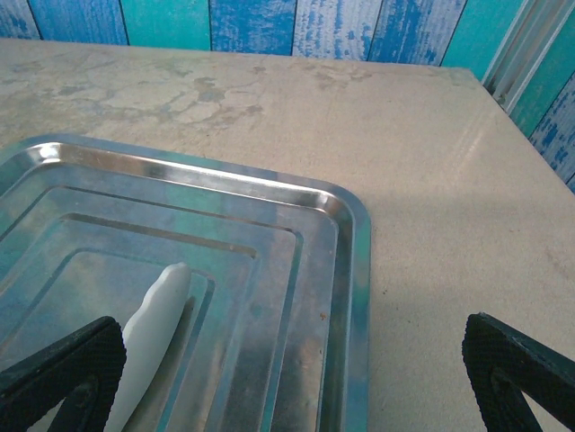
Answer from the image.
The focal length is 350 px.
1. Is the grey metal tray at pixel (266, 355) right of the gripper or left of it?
Left
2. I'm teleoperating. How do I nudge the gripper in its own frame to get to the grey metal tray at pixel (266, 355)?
Left by 1.3 centimeters; down by 7.1 centimeters; forward by 5.3 centimeters
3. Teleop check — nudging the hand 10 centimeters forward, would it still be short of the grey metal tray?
Nope
